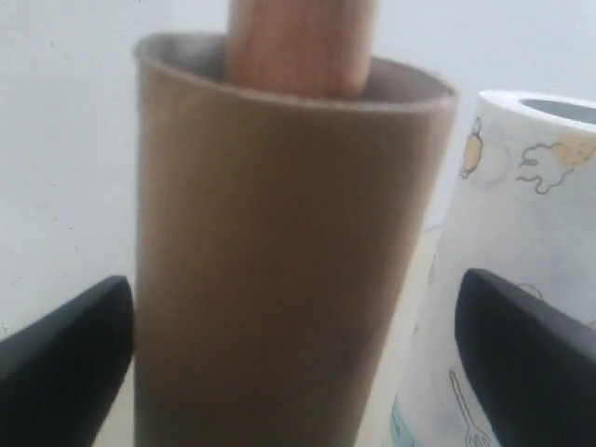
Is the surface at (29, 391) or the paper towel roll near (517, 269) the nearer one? The surface at (29, 391).
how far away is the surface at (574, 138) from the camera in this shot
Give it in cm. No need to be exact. 15cm.
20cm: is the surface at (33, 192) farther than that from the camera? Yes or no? Yes.
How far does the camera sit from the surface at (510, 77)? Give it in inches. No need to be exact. 18in.
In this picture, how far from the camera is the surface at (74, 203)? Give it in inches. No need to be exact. 12in.
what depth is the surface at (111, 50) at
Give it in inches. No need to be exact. 11in.
